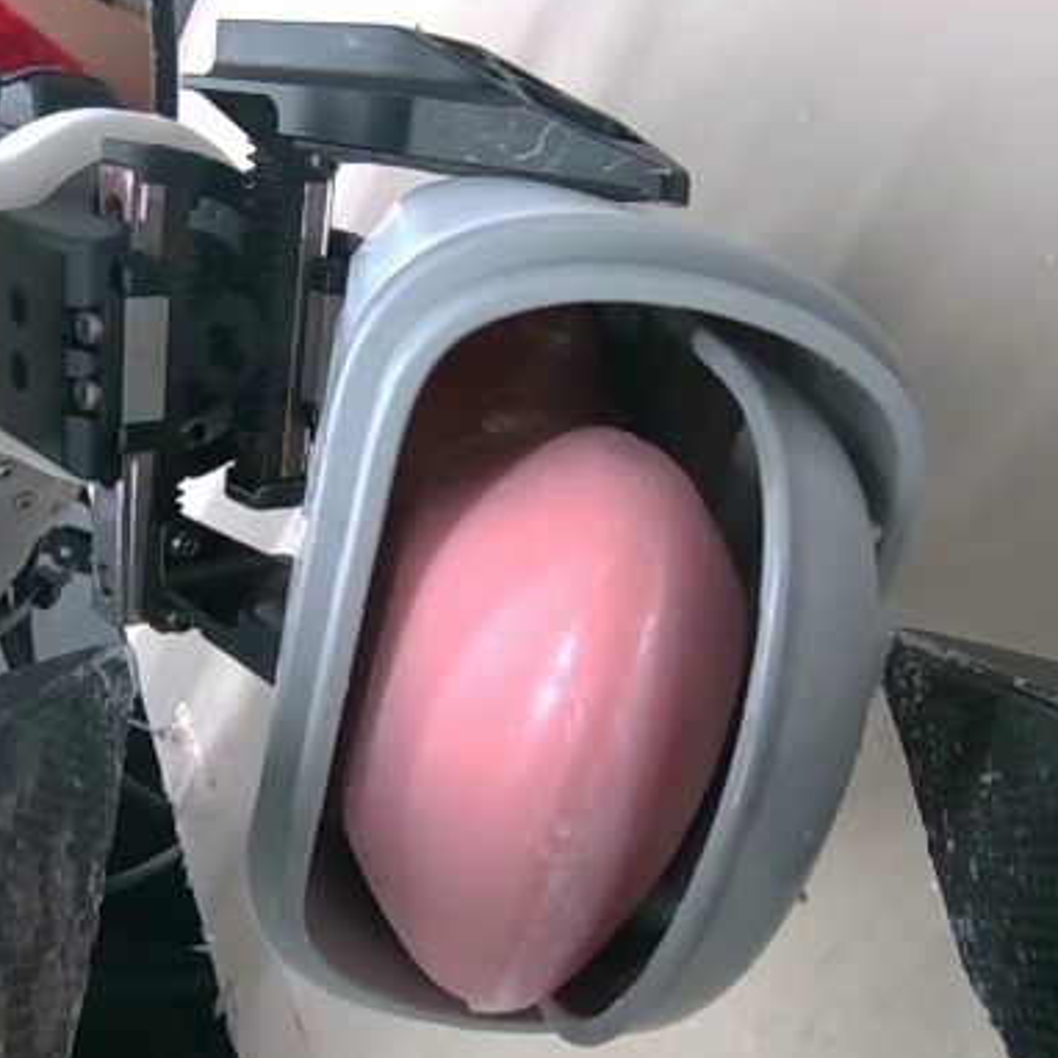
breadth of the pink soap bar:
0.024 m.
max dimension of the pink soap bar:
0.040 m.
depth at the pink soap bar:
0.066 m.
